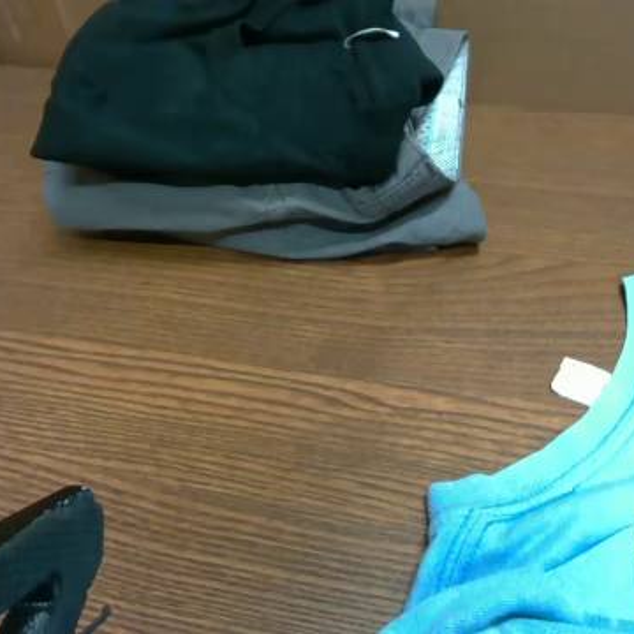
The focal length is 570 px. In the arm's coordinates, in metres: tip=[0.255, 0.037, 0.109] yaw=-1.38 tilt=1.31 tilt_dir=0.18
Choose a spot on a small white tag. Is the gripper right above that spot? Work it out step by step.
Small white tag: at (580, 381)
Where the gripper would land: below the image
Offset right in the image ≈ 0.104 m
Offset up in the image ≈ 0.142 m
Image right, in the arm's axes = (cos(yaw), sin(yaw)) = (cos(-1.38), sin(-1.38)) = (0.190, -0.982)
Image up, in the arm's axes = (-sin(yaw), cos(yaw)) = (0.982, 0.190)
Move = offset right × image right + offset up × image up = 0.104 × (0.190, -0.982) + 0.142 × (0.982, 0.190) = (0.159, -0.075) m
Goal = tip + move = (0.255, 0.037) + (0.159, -0.075) = (0.414, -0.038) m
Distance to move = √(0.159² + (-0.075)²) = 0.176 m
Lined up (within 0.02 m)? 0.176 ≥ 0.02, so no
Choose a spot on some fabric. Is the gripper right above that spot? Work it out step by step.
Fabric: at (212, 90)
Where the gripper would land: below the image
Offset right in the image ≈ -0.093 m
Offset up in the image ≈ 0.280 m
Image right, in the arm's axes = (cos(yaw), sin(yaw)) = (cos(-1.38), sin(-1.38)) = (0.190, -0.982)
Image up, in the arm's axes = (-sin(yaw), cos(yaw)) = (0.982, 0.190)
Move = offset right × image right + offset up × image up = -0.093 × (0.190, -0.982) + 0.280 × (0.982, 0.190) = (0.257, 0.145) m
Goal = tip + move = (0.255, 0.037) + (0.257, 0.145) = (0.512, 0.182) m
Distance to move = √(0.257² + 0.145²) = 0.295 m
Lined up (within 0.02 m)? 0.295 ≥ 0.02, so no
